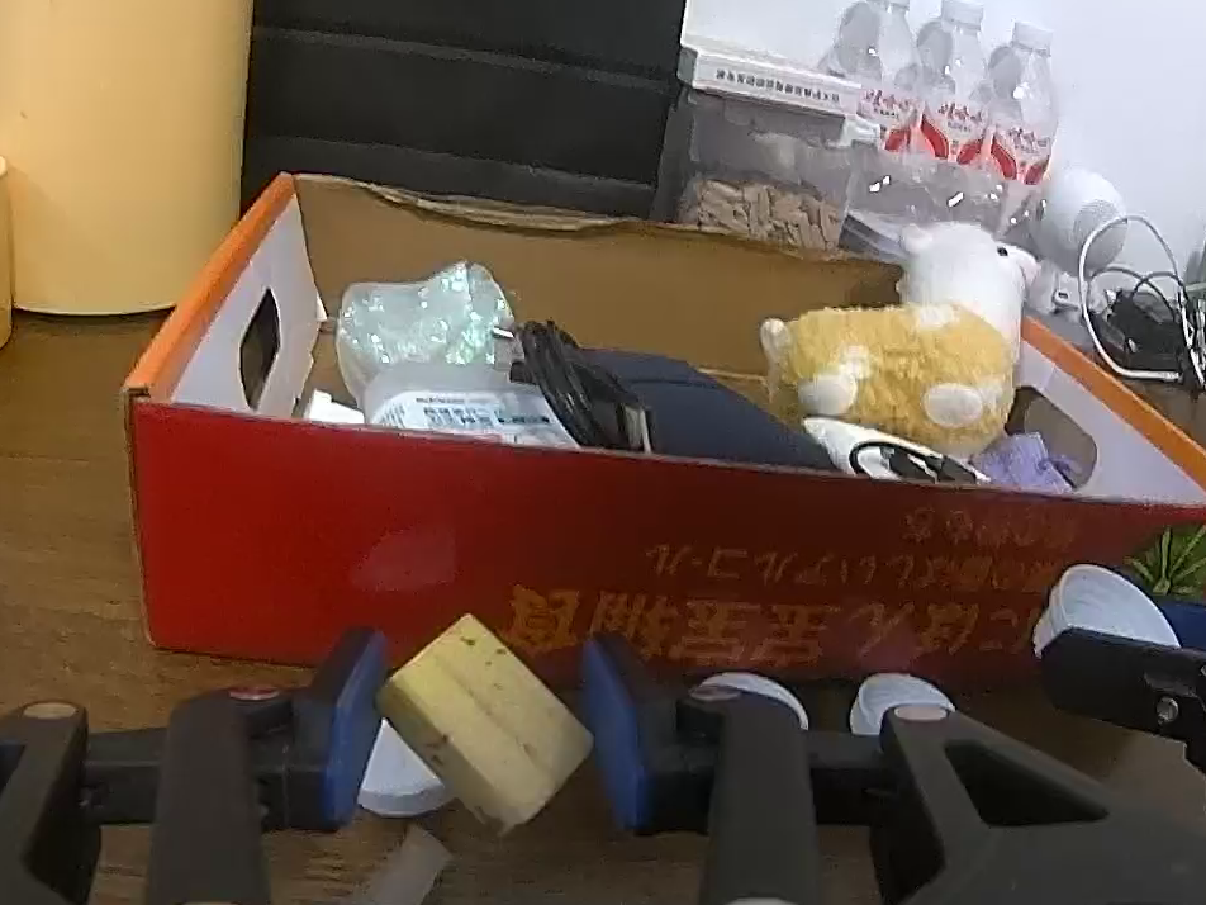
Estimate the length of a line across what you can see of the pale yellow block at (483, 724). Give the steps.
Physical span ≈ 2.2 cm
Edges: (436, 773), (533, 675)
Apparent span = √((533 − 436)² + (773 − 675)²) = 138 px
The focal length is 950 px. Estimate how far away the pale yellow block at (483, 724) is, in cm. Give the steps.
Distance = focal length × physical span ÷ apparent span = 950 × 2.2 ÷ 138 = 15.1 cm
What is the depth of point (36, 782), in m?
0.077
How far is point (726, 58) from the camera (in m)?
0.465
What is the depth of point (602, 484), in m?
0.202
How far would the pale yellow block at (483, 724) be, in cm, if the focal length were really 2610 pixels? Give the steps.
Distance = focal length × physical span ÷ apparent span = 2610 × 2.2 ÷ 138 = 41.6 cm
